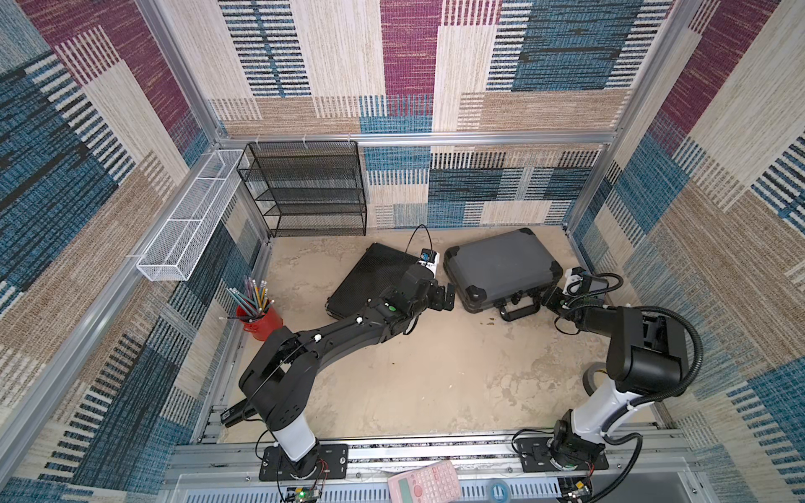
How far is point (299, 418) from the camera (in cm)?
49.2
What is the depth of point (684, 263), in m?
0.753
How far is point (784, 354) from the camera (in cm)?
56.0
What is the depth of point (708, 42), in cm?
68.2
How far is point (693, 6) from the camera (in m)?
0.710
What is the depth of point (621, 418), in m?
0.567
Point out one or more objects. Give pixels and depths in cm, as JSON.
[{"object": "pink calculator", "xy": [437, 483], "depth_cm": 71.0}, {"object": "black poker set case", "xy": [362, 281], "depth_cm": 102.5}, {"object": "bundle of coloured pencils", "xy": [259, 303], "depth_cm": 90.2}, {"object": "black mesh shelf rack", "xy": [297, 188], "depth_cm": 111.3}, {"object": "black stapler", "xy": [248, 407], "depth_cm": 79.7}, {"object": "blue tape roll", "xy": [499, 492], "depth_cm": 71.2}]
